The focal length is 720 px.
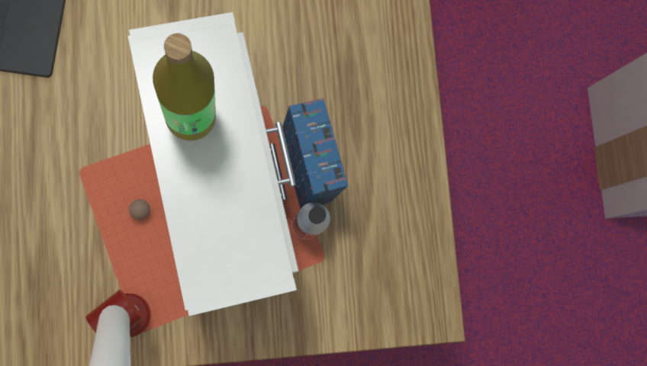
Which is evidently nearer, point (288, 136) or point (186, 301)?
point (186, 301)

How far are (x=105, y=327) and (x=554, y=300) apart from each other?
177.4 cm

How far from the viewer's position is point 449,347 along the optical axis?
2318 mm

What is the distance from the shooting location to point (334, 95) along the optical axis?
1479 mm

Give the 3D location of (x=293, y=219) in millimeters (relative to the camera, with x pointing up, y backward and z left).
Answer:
(-72, -1412, 59)

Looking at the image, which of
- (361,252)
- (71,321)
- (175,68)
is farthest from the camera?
(361,252)

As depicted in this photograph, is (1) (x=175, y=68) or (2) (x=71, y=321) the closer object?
(1) (x=175, y=68)

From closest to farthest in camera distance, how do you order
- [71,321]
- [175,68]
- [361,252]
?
[175,68], [71,321], [361,252]

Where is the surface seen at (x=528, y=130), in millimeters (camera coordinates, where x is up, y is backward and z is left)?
(180, -2475, -704)

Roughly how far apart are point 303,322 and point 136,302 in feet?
1.037

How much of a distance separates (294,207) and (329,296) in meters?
0.190

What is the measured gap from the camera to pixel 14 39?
4.584 ft

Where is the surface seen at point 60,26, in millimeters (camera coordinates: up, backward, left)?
(309, -1420, 518)

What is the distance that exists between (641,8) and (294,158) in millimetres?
1854

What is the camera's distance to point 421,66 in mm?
1514

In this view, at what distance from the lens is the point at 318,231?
4.263ft

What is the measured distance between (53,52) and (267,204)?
2.041 feet

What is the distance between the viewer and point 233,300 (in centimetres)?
104.3

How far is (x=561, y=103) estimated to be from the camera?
250.9 centimetres

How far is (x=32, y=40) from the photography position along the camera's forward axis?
140.1cm

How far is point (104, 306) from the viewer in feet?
3.782

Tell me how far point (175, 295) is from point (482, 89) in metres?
1.481
